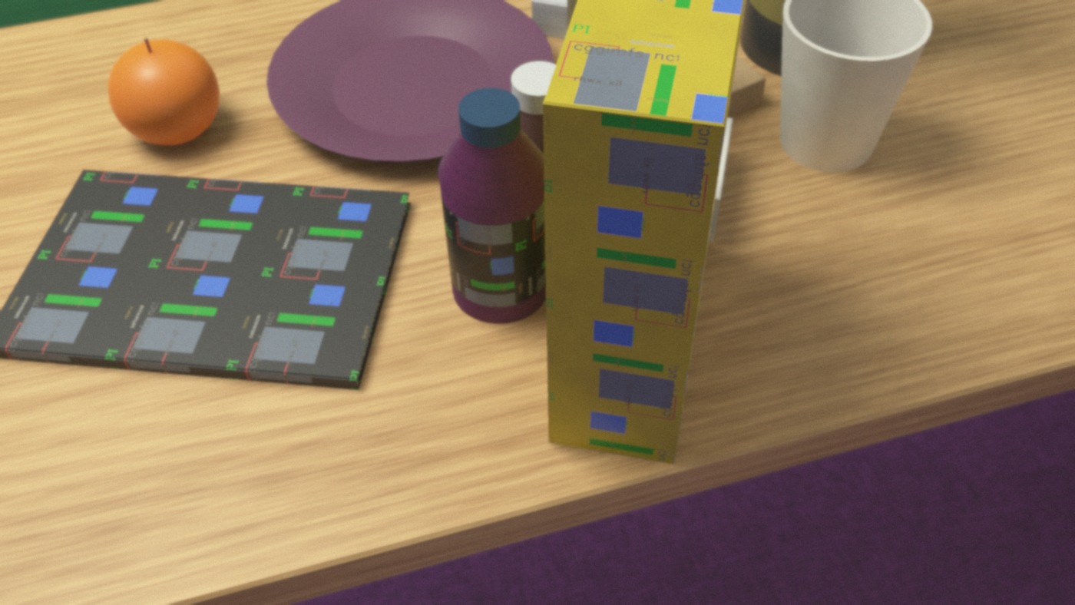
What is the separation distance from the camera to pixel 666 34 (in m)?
0.40

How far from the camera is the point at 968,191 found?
659 millimetres

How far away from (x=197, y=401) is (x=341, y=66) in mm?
287

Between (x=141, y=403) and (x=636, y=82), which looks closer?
(x=636, y=82)

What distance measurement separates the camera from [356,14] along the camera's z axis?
76.9cm

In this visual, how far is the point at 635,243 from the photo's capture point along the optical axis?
42.1 cm

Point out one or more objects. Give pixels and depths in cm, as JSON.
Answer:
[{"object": "cube", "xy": [550, 17], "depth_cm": 75.7}, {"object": "box", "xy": [631, 213], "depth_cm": 40.9}]

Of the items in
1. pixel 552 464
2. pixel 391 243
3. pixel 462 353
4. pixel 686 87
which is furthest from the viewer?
pixel 391 243

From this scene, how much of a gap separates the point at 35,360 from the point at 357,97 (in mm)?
269

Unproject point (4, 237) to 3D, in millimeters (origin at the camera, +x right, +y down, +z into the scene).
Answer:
(-325, -39, 647)

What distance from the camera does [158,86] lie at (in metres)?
0.65

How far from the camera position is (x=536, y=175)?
0.53m

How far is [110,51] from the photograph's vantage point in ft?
2.52

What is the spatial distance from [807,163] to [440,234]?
0.24 meters

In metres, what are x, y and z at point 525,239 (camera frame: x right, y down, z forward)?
(-0.006, -0.033, 0.552)

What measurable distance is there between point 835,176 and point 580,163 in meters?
0.33

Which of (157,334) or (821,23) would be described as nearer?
(157,334)

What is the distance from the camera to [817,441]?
552 millimetres
